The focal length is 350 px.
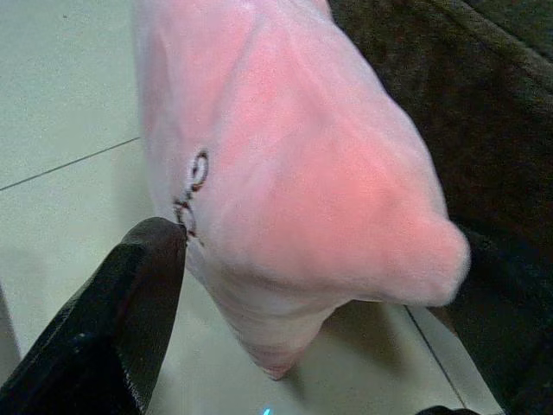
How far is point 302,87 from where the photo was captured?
0.102m

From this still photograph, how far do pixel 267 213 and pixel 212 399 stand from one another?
0.359 meters

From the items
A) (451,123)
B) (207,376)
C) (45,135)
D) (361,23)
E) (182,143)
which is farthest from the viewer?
(45,135)

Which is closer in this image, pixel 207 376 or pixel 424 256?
pixel 424 256

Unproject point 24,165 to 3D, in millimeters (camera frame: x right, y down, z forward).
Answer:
(-388, -61, 534)

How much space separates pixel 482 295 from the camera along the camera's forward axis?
74 mm

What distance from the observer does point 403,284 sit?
69 millimetres

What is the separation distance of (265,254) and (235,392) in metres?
0.347

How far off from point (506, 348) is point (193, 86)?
0.126m

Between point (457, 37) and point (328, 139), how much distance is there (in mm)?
104

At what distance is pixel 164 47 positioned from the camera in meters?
0.157

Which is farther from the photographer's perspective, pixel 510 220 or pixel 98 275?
pixel 510 220

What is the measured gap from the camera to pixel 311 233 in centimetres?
7.9

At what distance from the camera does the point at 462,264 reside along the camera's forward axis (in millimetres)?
70

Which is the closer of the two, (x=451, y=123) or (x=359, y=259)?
(x=359, y=259)

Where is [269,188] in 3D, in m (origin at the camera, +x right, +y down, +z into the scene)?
(-0.002, -0.004, 0.091)

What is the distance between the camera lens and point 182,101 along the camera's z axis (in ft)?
0.456

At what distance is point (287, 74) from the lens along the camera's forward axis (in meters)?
0.108

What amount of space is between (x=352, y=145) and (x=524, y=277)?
43 mm

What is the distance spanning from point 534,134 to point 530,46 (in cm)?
3.3

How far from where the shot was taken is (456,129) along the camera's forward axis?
0.166 metres

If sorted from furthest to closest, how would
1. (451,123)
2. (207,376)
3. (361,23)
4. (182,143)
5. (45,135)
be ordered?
(45,135), (207,376), (361,23), (451,123), (182,143)

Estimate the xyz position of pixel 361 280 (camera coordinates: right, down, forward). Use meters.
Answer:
(0.018, 0.016, 0.073)
